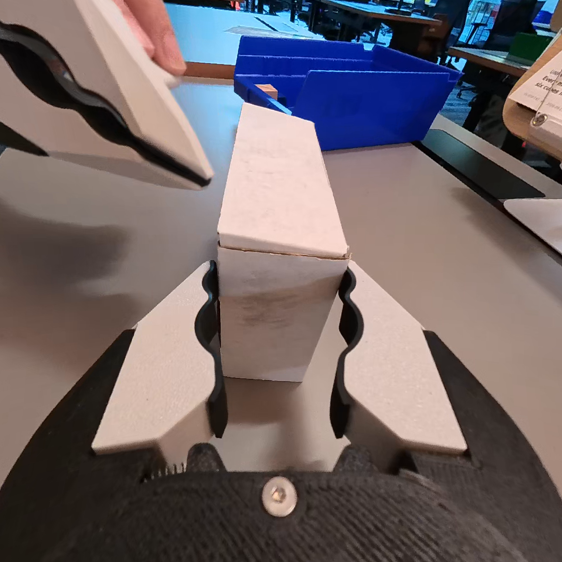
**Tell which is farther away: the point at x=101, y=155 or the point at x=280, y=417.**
The point at x=280, y=417.

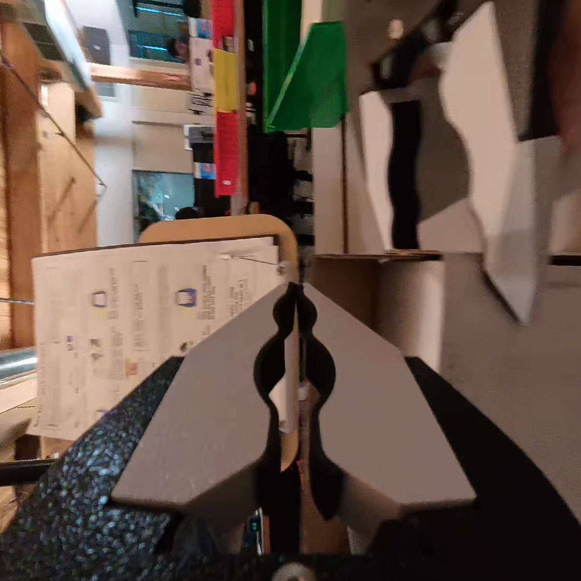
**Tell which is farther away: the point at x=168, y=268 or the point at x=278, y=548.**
The point at x=278, y=548.

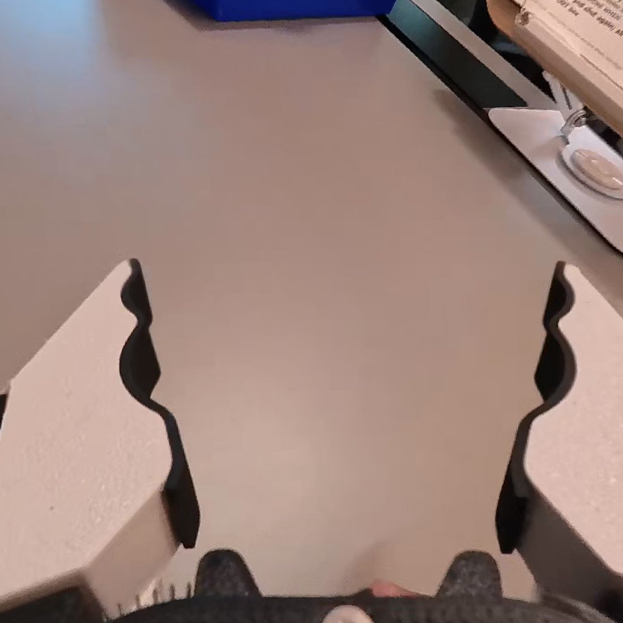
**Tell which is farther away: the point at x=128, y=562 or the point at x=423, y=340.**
The point at x=423, y=340.

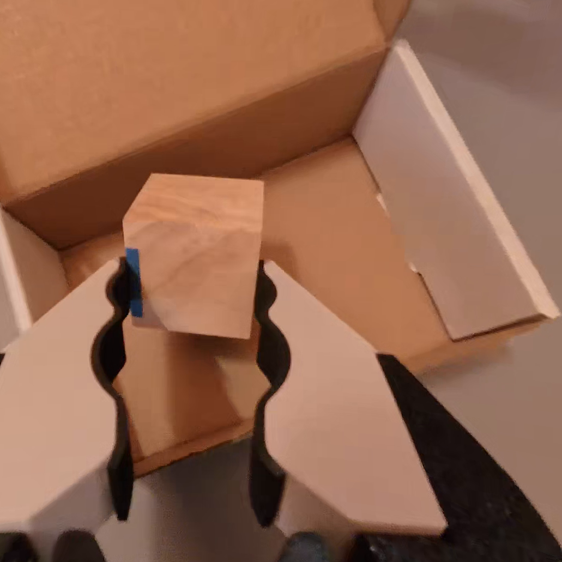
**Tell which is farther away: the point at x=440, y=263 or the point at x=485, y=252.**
The point at x=440, y=263.

